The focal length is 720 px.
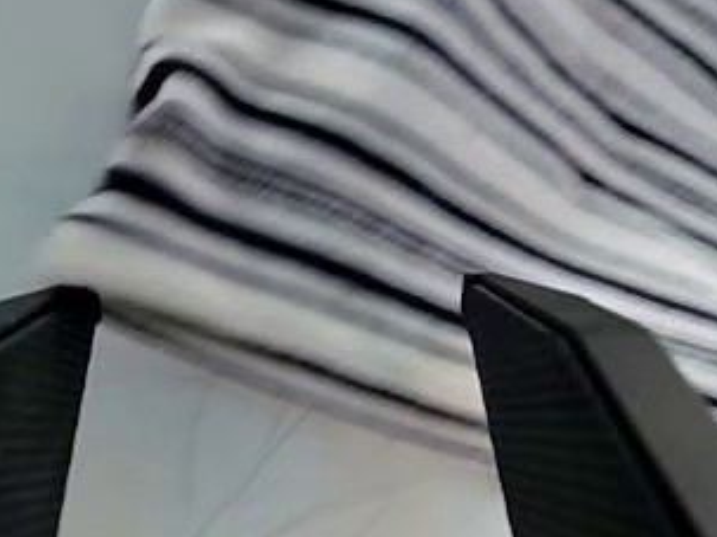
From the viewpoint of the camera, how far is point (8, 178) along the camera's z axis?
0.10 m

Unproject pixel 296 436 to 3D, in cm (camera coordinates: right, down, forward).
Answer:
(-1.0, 2.7, 11.8)

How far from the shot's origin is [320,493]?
0.12 meters

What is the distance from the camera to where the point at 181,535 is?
0.377 feet

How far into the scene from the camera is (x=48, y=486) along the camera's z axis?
0.274ft

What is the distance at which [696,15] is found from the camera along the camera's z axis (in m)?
0.17

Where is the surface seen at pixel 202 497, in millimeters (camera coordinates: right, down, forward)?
(-25, 36, 115)

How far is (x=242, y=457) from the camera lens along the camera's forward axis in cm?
11.6

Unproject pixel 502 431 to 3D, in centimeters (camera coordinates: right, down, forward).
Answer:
(1.8, 2.0, 9.2)

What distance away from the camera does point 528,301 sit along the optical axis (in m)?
0.09

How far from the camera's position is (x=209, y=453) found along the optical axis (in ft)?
0.38

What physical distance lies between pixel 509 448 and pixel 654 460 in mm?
30

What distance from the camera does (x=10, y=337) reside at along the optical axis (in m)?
0.07
